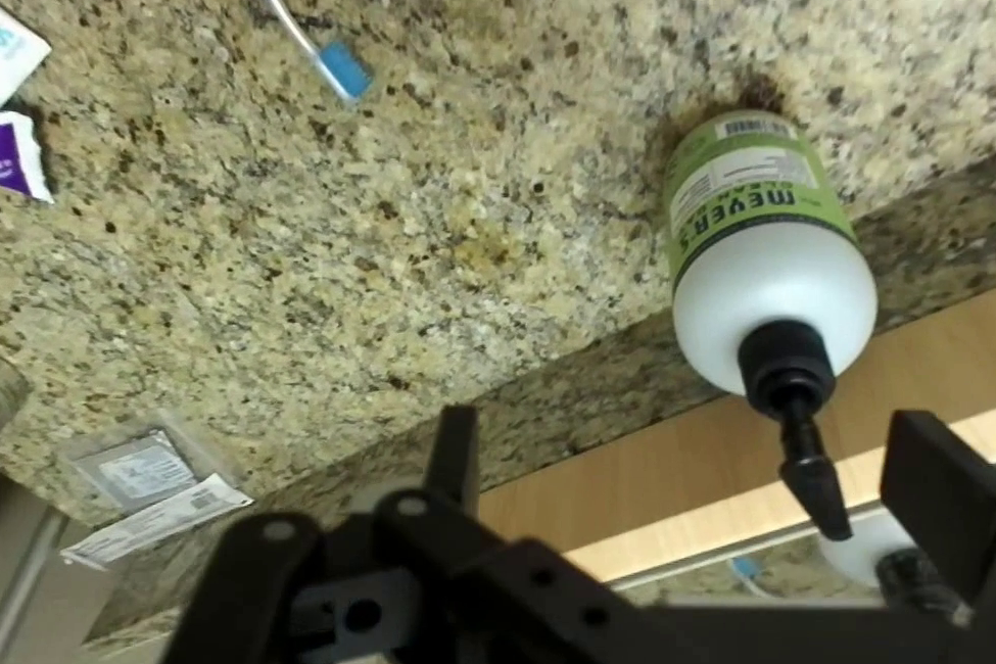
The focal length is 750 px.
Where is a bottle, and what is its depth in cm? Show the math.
Pixel: (774, 289)
Edges: (677, 334), (874, 318)
Size in the image = sqrt((874 - 677)^2 + (334 - 318)^2) = 198 px
Physical size: about 6.3 cm
Depth = focal length * physical size / size in the image = 750 * 6.3 / 198 = 23.9 cm
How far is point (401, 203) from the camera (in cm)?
36.7
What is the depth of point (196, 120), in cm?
34.8
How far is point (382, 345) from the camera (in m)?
0.427
